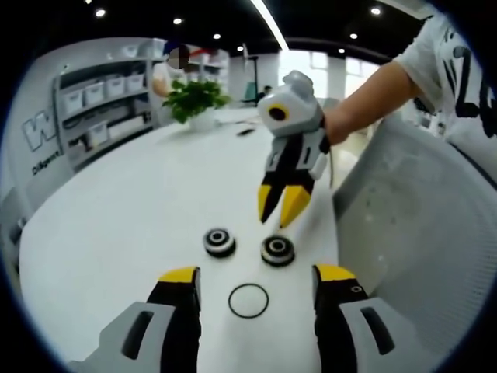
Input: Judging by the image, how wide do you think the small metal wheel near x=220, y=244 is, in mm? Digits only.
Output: 42
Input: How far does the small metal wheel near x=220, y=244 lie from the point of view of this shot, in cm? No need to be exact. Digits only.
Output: 20
